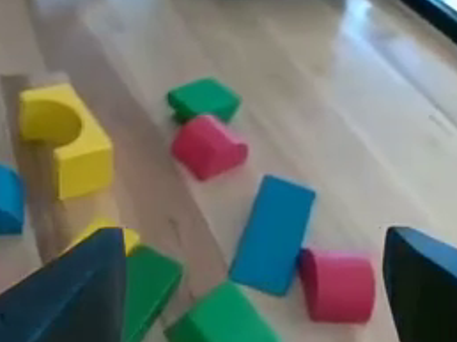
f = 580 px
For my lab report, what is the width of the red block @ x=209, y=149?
about 3.7 centimetres

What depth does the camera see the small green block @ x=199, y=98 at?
about 35.9 centimetres

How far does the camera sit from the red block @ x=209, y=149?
about 32.9 centimetres

